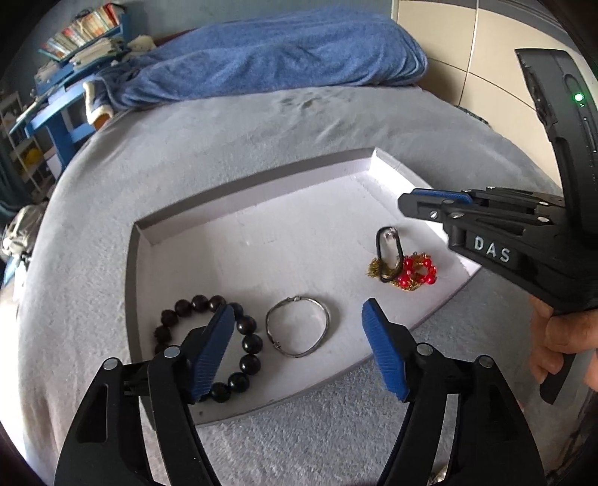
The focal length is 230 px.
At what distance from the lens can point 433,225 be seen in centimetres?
21.7

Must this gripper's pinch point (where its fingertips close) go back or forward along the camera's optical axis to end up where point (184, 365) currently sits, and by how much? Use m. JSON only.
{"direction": "back", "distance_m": 0.063}

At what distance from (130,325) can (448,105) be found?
1.025 metres

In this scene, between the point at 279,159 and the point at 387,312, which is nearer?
the point at 387,312

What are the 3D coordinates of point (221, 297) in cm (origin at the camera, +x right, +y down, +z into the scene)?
(-5.9, 3.8, 16.6)

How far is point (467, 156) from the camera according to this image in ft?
1.157

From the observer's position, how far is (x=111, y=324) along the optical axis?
0.152m

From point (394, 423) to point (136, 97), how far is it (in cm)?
98.7

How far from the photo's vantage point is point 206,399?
0.124 metres

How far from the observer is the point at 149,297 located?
0.164m

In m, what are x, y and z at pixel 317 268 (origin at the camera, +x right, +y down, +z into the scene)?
(0.016, 0.018, 0.192)

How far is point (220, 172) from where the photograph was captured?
0.296m

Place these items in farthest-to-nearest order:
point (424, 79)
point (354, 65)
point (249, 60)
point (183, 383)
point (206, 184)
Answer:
1. point (424, 79)
2. point (354, 65)
3. point (249, 60)
4. point (206, 184)
5. point (183, 383)

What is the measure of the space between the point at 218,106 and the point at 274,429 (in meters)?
0.672

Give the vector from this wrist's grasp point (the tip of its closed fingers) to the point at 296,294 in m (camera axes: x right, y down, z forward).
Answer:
(-0.002, 0.002, 0.047)

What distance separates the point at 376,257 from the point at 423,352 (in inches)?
5.27

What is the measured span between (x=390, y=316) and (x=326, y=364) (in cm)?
6.2

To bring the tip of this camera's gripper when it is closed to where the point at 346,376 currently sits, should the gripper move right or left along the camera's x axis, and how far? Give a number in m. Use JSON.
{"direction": "right", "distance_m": 0.033}

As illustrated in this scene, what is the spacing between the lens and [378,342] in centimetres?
8.8

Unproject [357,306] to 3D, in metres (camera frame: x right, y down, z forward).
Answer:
(0.045, 0.046, 0.170)

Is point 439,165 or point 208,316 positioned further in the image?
point 439,165

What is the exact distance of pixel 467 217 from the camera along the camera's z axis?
0.091 meters

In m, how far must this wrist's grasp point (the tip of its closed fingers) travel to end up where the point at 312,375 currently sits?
0.054

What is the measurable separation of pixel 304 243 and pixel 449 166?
0.307 meters

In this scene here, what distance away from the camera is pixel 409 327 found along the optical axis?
156 mm

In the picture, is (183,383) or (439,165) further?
(439,165)

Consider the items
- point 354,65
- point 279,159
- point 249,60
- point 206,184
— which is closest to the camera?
point 206,184
